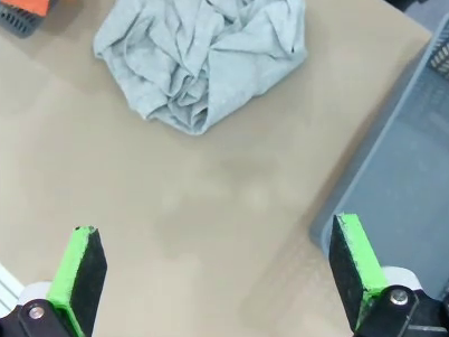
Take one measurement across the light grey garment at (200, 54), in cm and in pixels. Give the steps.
True size ≈ 26.9 cm
Edge pixels: (92, 48), (304, 61)
Size in the image = √((304 - 92)² + (61 - 48)²) = 212 px
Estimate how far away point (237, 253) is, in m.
0.47
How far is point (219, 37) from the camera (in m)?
0.48
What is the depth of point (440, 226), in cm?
46.9
